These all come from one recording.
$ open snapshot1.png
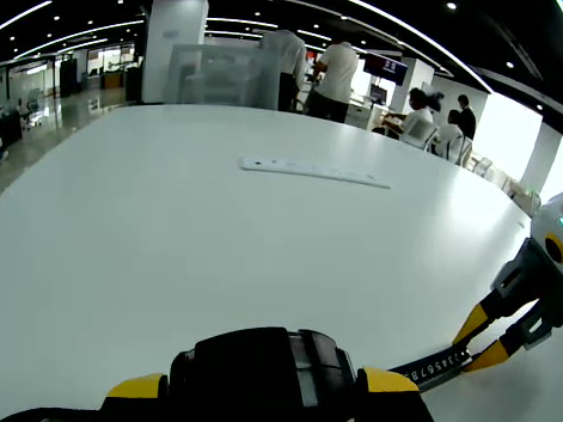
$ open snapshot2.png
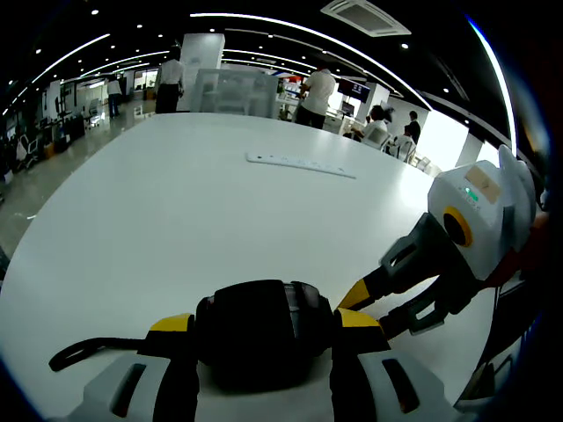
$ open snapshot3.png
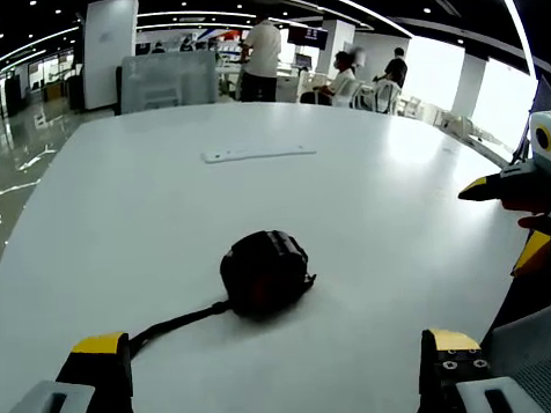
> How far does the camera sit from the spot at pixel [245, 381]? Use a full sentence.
The spot at pixel [245, 381] sits 184 mm from the camera.
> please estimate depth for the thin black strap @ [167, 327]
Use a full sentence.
In this image, the depth of the thin black strap @ [167, 327] is roughly 215 mm.
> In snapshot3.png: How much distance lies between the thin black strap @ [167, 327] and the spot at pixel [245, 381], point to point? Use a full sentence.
A string stretched from the thin black strap @ [167, 327] to the spot at pixel [245, 381] would measure 97 mm.
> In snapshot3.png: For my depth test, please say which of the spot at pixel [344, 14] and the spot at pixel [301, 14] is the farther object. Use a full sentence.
Of the spot at pixel [344, 14] and the spot at pixel [301, 14], the one farther from the camera is the spot at pixel [301, 14].
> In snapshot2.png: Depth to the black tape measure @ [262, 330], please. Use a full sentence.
From the lens, the black tape measure @ [262, 330] is about 70 mm away.
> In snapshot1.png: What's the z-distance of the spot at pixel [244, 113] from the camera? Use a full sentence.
Judging by eye, the spot at pixel [244, 113] is 767 mm from the camera.
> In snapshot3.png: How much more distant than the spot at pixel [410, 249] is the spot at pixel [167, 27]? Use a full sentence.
The depth offset of the spot at pixel [167, 27] relative to the spot at pixel [410, 249] is 4401 mm.
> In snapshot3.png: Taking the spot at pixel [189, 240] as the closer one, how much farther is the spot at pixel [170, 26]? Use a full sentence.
Depth-wise, the spot at pixel [170, 26] exceeds the spot at pixel [189, 240] by 4495 mm.
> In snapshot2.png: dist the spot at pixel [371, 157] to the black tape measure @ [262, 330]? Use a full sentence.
The straight-line distance between the spot at pixel [371, 157] and the black tape measure @ [262, 330] is 893 mm.
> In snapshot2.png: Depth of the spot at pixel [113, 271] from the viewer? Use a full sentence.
The spot at pixel [113, 271] is at a depth of 141 mm.
